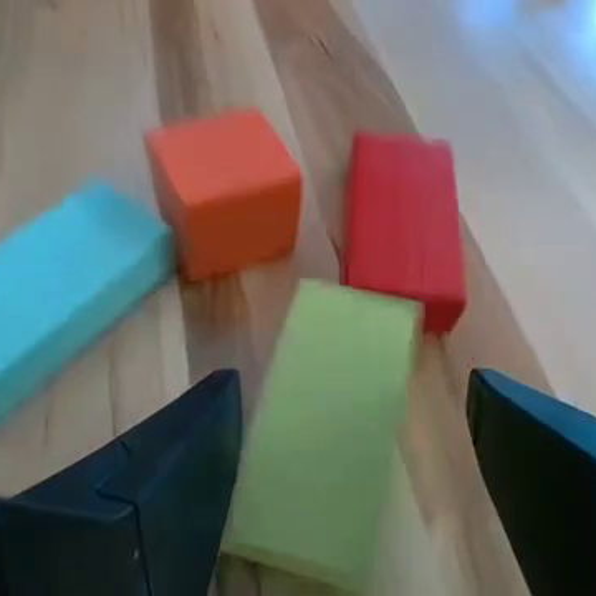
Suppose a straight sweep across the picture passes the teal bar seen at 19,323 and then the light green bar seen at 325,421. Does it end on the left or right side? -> right
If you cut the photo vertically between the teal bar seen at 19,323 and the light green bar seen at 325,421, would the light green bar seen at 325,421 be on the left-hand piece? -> no
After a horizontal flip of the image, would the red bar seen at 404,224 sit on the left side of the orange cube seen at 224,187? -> yes
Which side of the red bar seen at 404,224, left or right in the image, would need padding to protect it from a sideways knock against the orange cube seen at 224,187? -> left
